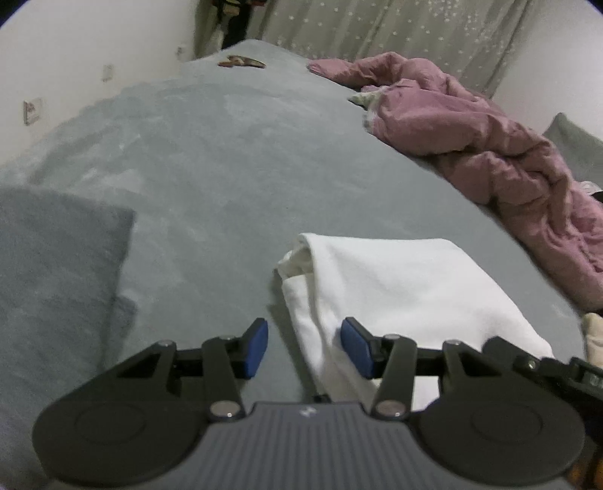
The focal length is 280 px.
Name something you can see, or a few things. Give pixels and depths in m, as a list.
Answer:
- crumpled pink quilt (490, 151): 0.461 m

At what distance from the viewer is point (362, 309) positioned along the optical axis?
0.510 feet

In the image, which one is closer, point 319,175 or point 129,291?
point 129,291

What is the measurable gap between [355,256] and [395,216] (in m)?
0.185

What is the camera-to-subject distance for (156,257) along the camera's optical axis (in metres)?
0.167

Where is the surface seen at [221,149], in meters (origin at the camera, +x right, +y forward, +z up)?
(-0.100, 0.293, 0.126)

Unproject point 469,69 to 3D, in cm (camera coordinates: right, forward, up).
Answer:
(155.3, 190.9, 183.0)

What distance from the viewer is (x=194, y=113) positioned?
0.328 m

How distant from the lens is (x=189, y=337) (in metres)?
0.141

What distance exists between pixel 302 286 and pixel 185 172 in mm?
169

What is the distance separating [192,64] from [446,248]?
70.5 centimetres

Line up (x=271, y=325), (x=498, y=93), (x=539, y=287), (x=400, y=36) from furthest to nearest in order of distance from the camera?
(x=498, y=93) → (x=400, y=36) → (x=539, y=287) → (x=271, y=325)

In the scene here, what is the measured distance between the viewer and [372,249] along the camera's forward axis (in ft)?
0.584

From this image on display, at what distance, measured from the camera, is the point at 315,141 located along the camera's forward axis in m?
0.401

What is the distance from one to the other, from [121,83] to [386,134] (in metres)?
1.435

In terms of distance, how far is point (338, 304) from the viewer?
155mm

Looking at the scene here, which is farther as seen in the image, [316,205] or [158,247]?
[316,205]

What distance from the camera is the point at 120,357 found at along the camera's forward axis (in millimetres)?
112
